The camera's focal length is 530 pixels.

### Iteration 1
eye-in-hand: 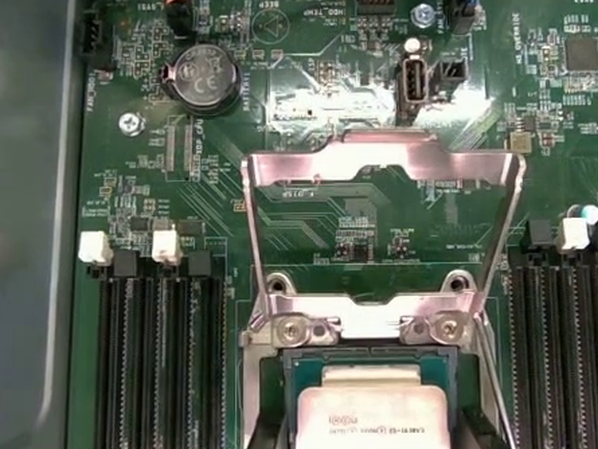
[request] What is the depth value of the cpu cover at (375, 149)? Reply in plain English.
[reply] Around 11.1 cm.

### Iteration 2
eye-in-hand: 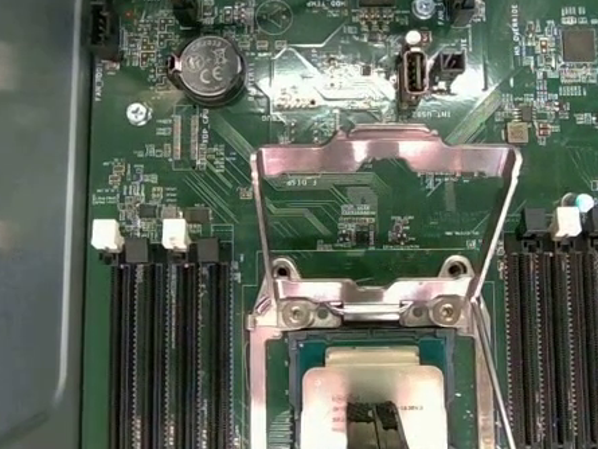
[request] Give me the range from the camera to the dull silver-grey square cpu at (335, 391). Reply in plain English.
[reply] Depth: 16.0 cm.
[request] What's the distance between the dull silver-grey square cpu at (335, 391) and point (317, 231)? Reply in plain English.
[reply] Somewhere around 4.9 cm.
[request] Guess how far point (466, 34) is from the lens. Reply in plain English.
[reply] Around 17.3 cm.
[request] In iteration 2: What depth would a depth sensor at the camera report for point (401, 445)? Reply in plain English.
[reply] Approximately 12.6 cm.

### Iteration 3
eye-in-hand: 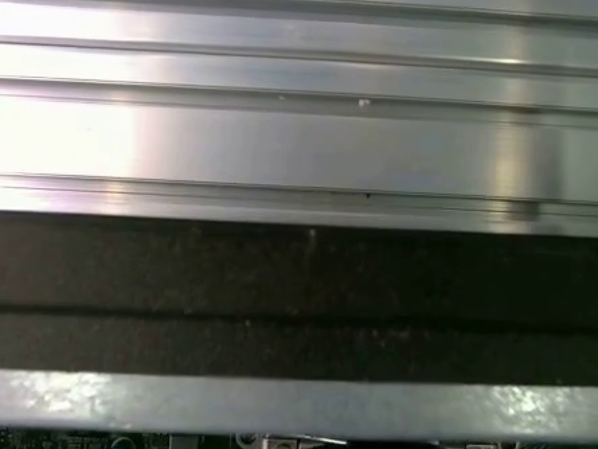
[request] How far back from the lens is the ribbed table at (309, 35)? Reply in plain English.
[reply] Approximately 22.5 cm.
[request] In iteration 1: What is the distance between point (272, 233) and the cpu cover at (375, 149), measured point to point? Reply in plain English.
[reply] Approximately 6.4 cm.
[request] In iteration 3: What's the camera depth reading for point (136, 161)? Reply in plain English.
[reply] Looks like 22.8 cm.
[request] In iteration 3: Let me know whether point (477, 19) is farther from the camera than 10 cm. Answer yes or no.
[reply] yes
